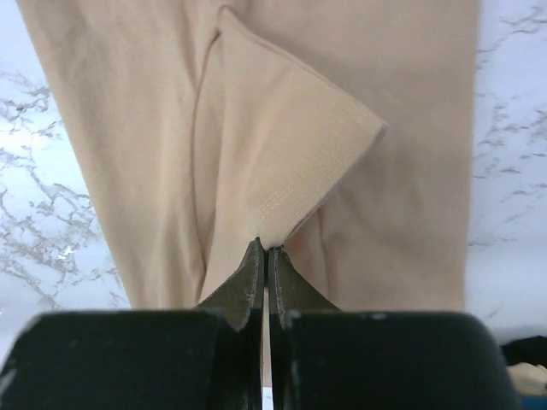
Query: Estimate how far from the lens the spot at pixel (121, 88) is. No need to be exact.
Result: 0.19 meters
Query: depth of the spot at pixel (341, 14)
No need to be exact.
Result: 0.16 meters
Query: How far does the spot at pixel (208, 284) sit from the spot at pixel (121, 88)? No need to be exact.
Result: 0.13 meters
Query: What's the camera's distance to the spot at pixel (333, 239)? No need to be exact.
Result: 0.21 meters
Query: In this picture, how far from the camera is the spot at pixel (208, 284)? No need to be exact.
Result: 0.22 meters
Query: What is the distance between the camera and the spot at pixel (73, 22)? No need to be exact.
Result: 0.18 meters
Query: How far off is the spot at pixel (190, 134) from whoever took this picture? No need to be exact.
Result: 0.20 meters
